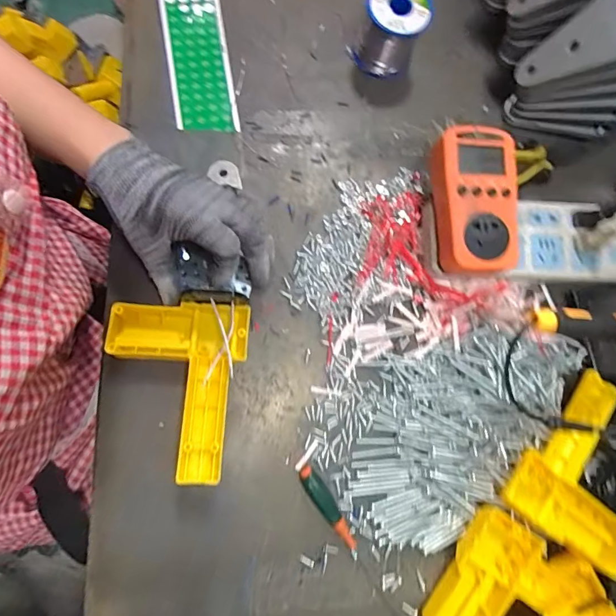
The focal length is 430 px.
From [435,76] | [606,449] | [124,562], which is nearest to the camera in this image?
[124,562]

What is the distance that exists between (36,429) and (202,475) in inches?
5.12

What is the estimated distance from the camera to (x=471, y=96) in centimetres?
47.7

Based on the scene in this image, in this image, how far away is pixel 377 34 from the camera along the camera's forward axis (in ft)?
1.37

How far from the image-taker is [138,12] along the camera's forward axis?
458 millimetres

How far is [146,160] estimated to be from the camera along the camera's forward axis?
33.8cm

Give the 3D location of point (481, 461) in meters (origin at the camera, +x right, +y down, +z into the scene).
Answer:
(0.156, 0.136, 0.388)

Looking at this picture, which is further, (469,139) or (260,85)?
(260,85)

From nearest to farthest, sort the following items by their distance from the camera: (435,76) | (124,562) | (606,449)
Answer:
(124,562) < (606,449) < (435,76)

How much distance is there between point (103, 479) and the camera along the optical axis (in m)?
0.37

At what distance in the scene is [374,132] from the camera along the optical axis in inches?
17.91

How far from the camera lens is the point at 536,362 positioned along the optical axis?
0.41 meters

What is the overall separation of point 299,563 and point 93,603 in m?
0.17

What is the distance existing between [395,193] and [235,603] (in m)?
0.40

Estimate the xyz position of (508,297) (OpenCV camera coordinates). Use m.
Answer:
(0.195, -0.011, 0.415)

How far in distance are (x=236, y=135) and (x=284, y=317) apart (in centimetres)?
19.4

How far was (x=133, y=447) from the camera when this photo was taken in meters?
0.38

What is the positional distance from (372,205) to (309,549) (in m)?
0.33

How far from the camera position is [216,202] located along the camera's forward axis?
335 millimetres

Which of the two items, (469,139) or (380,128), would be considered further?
(380,128)

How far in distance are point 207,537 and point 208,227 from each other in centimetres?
26.1

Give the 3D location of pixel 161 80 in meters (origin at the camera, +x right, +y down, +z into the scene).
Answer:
(-0.150, -0.235, 0.433)

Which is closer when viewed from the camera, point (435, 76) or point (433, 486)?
point (433, 486)
